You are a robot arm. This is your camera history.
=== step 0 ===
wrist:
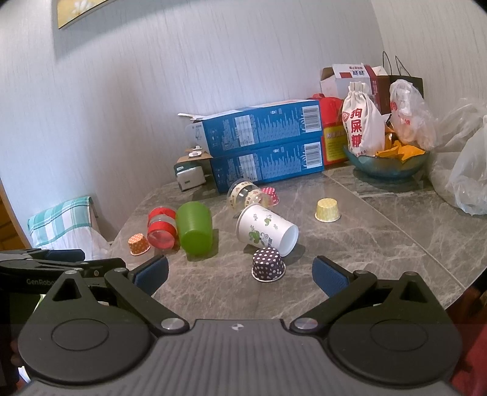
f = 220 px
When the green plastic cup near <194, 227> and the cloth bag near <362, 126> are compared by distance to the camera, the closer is the green plastic cup.
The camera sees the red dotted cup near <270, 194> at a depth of 49.4 centimetres.
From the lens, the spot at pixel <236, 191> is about 46.0 centimetres away.
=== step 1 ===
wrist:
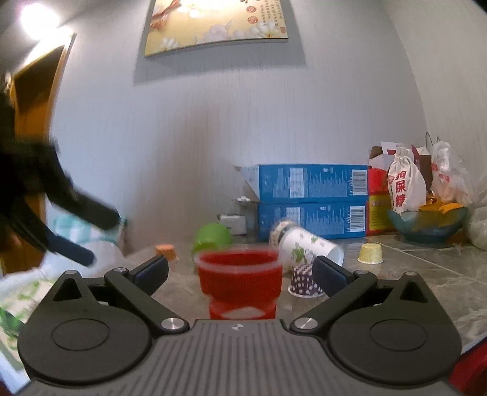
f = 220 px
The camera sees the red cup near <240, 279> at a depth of 14.5 centimetres.
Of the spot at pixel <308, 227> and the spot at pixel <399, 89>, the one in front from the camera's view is the spot at pixel <308, 227>.
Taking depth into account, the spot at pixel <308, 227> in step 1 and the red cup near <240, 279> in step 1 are 48.2 centimetres apart.
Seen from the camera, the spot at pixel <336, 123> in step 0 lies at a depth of 59.2 centimetres.
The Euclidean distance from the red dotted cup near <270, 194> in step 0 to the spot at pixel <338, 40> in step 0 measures 76.1 centimetres.
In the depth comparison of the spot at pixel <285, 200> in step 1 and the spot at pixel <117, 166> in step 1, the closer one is the spot at pixel <285, 200> in step 1.
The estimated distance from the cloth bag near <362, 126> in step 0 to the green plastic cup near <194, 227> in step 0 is 43.4 centimetres.
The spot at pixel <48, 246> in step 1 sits 17.0 centimetres from the camera.
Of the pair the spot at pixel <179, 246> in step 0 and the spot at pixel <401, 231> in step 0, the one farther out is the spot at pixel <179, 246> in step 0.
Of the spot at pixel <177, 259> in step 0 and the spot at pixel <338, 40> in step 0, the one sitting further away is the spot at pixel <338, 40> in step 0.
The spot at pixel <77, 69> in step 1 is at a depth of 93.6 centimetres.
